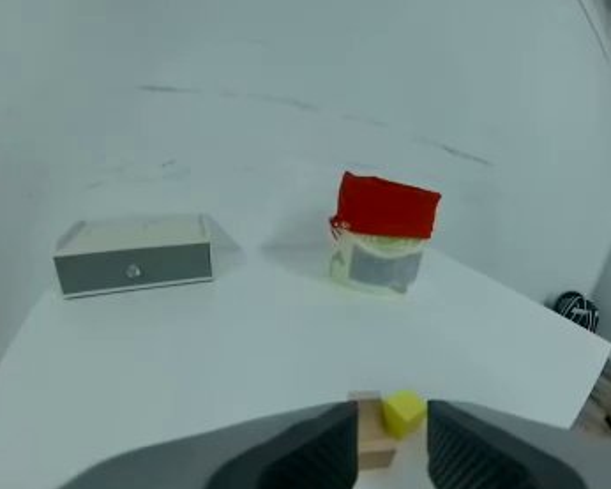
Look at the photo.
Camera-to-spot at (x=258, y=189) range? 56.9 centimetres
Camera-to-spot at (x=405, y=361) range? 28.1 centimetres
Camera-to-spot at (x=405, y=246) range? 40.5 centimetres
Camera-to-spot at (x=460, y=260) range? 90.0 centimetres
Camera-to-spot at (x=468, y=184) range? 78.1 centimetres
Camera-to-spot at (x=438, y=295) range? 44.6 centimetres
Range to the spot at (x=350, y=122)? 58.5 centimetres
